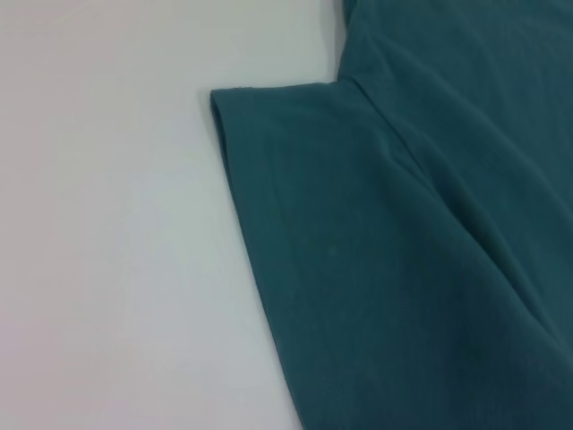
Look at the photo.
lens-to-sleeve hem seen at [260, 179] distance	23.9cm
range to the spot at pixel [60, 314]	18.0cm
distance from camera to the spot at pixel [98, 310]	18.5cm
the spot at pixel [134, 399] range from camera	17.6cm
the spot at pixel [329, 303] depth value	22.2cm
the spot at pixel [125, 44] distance to camera	24.7cm
